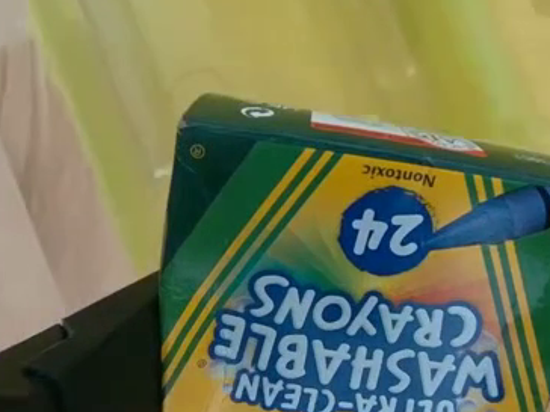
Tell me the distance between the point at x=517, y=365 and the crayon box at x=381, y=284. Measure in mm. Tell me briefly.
Somewhere around 27 mm.

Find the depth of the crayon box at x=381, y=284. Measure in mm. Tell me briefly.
About 74 mm from the camera.

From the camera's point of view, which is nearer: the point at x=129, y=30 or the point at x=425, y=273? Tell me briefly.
the point at x=425, y=273

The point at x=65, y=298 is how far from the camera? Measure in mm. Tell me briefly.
Approximately 205 mm.

